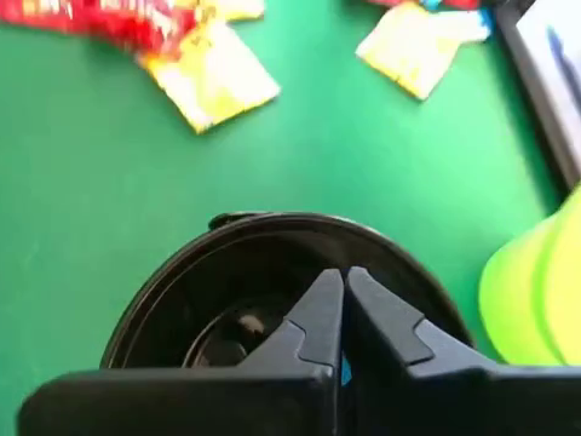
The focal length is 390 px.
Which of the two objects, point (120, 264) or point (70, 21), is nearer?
point (120, 264)

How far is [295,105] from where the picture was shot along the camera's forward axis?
1.044ft

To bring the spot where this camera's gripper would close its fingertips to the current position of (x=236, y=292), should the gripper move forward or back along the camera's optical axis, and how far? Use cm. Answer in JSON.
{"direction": "forward", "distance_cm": 9.3}

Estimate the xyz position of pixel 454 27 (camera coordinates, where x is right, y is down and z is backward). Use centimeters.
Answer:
(16.1, -18.7, -37.6)

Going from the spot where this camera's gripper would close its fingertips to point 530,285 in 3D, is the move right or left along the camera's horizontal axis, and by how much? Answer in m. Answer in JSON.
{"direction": "right", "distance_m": 0.128}

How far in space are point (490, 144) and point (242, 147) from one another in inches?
8.73

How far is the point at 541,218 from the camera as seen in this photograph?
0.326 metres

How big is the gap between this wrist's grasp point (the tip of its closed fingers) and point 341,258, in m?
0.070

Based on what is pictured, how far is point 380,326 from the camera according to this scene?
70 millimetres

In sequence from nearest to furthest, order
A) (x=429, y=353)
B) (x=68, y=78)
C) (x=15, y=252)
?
(x=429, y=353) → (x=15, y=252) → (x=68, y=78)

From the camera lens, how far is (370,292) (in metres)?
0.086

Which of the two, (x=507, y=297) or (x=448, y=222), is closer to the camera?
(x=507, y=297)

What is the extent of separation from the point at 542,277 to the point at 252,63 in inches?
10.15

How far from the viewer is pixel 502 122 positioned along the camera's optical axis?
35.7 cm

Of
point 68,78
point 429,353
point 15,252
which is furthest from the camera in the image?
point 68,78

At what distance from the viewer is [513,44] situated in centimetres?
37.6

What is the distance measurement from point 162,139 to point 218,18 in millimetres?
119

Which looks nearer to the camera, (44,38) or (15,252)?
(15,252)

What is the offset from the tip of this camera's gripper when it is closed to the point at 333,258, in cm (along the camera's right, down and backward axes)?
(0.4, 0.0, -7.1)

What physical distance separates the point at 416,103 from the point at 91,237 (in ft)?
0.916

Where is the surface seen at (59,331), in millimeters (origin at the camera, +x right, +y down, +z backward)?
(-134, 66, -234)

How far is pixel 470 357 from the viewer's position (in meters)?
0.059

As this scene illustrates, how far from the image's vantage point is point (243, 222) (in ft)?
0.512

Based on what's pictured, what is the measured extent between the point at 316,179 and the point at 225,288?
13.3cm

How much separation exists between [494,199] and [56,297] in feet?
1.085

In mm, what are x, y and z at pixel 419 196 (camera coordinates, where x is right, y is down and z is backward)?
(104, -17, -312)

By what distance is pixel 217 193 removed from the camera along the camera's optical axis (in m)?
0.281
